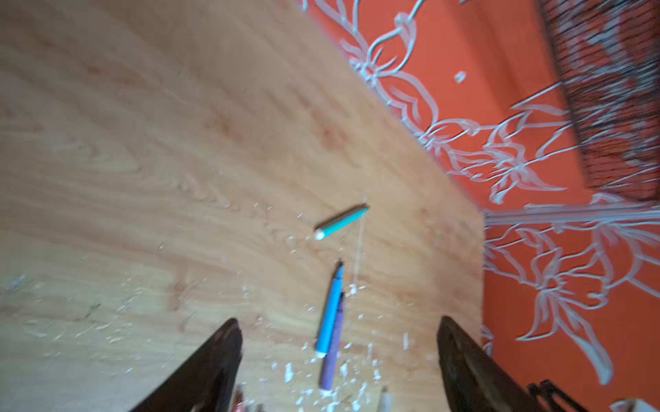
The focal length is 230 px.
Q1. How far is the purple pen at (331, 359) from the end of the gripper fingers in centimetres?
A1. 28.1

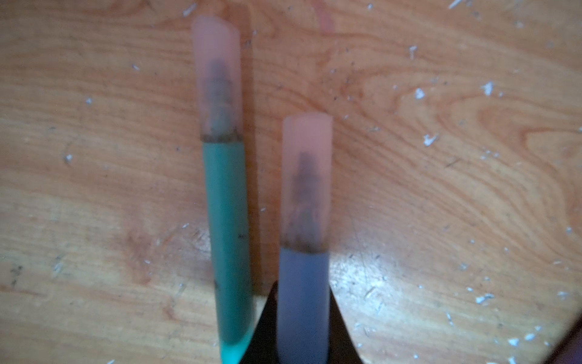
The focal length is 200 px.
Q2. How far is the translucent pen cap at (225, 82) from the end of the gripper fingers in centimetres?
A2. 8.8

